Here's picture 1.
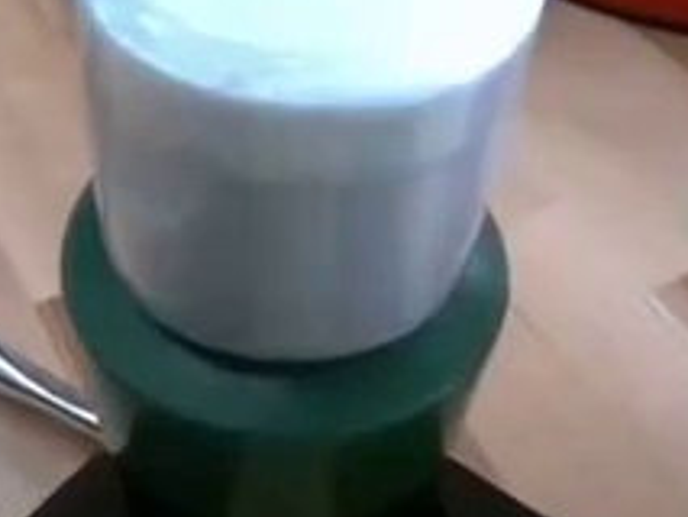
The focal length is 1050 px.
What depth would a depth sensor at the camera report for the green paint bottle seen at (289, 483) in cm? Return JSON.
{"answer_cm": 7.2}
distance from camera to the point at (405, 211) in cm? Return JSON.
{"answer_cm": 5.9}
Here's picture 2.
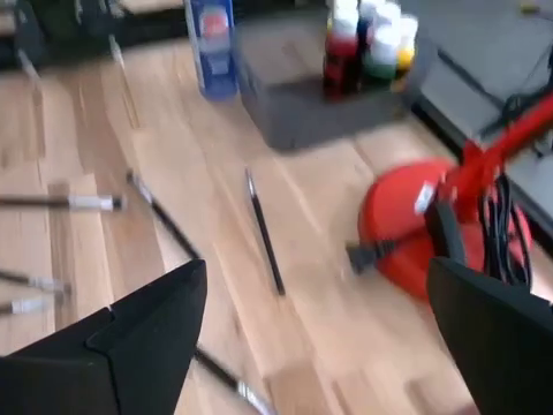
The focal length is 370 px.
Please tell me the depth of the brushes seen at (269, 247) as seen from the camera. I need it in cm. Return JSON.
{"answer_cm": 32.9}
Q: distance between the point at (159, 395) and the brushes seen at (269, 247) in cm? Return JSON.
{"answer_cm": 25.3}
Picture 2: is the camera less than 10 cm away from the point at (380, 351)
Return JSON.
{"answer": false}
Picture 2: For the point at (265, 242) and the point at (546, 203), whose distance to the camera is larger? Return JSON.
{"answer": "point at (546, 203)"}
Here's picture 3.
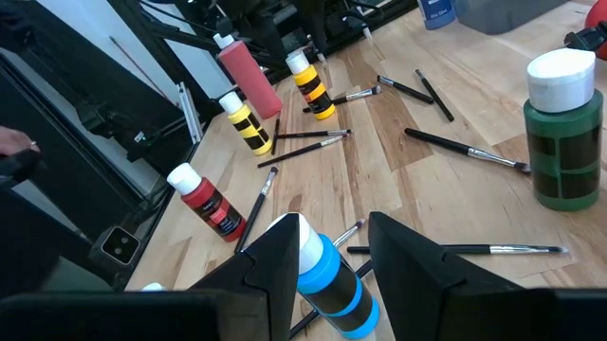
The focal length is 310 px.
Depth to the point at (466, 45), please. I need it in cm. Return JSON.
{"answer_cm": 41.7}
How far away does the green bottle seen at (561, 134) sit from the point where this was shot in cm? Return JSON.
{"answer_cm": 16.3}
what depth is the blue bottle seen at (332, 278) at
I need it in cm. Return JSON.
{"answer_cm": 17.1}
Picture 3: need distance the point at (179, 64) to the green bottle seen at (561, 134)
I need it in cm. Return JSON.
{"answer_cm": 72.4}
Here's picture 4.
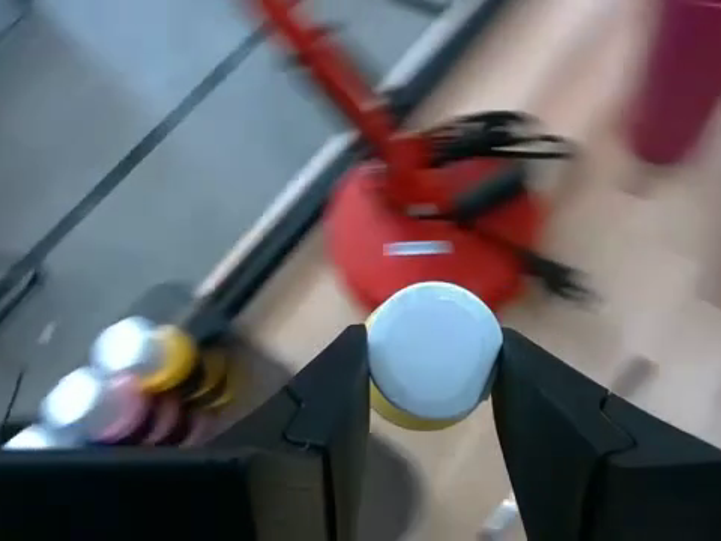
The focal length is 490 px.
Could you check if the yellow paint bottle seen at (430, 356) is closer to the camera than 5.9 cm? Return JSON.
{"answer": false}
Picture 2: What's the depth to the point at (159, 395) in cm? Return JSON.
{"answer_cm": 7.6}
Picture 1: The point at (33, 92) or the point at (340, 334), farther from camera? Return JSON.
{"answer": "point at (33, 92)"}
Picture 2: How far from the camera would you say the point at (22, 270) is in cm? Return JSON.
{"answer_cm": 31.8}
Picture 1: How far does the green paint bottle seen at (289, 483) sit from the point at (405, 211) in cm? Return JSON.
{"answer_cm": 2.3}
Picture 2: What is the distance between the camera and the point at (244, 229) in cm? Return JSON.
{"answer_cm": 34.5}
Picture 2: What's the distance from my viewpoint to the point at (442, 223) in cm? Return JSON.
{"answer_cm": 28.0}
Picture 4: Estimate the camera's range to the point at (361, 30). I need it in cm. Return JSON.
{"answer_cm": 170.9}
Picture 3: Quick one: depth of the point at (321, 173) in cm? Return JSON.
{"answer_cm": 36.4}
